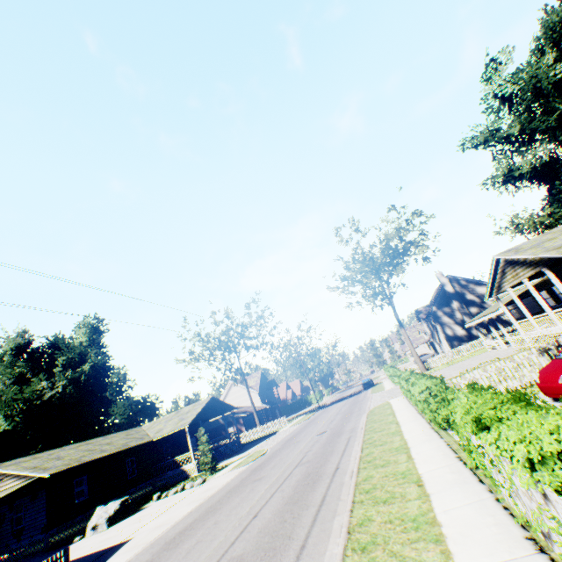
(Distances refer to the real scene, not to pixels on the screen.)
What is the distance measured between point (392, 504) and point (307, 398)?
215 ft

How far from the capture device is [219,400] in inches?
1379

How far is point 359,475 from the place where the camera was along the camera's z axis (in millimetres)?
9320

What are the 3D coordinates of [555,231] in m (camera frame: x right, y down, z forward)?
(17.96, -3.25, 18.39)

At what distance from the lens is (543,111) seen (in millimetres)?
38406

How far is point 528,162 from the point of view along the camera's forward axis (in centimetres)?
4316

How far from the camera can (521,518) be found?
434 cm

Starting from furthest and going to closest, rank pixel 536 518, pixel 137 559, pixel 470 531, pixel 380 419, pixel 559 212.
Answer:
pixel 559 212, pixel 380 419, pixel 137 559, pixel 470 531, pixel 536 518

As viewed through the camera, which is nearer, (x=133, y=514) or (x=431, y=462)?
(x=431, y=462)

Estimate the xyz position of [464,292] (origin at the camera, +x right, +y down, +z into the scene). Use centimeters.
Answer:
(2849, 184, 4372)

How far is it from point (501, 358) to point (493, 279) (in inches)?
245

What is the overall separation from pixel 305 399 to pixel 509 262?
58.0m

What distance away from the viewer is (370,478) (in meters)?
8.74

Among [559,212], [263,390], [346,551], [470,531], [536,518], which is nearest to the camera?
[536,518]

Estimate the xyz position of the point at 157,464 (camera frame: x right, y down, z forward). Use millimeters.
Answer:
(-12479, 18607, 28422)

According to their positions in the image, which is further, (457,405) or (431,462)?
(431,462)

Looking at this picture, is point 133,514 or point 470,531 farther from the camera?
point 133,514

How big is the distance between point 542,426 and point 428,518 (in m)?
3.68

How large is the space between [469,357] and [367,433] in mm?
23874

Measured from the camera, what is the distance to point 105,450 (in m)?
24.8

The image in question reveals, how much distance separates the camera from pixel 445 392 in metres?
6.97

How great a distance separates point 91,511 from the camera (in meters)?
22.0

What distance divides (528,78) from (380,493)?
5333cm
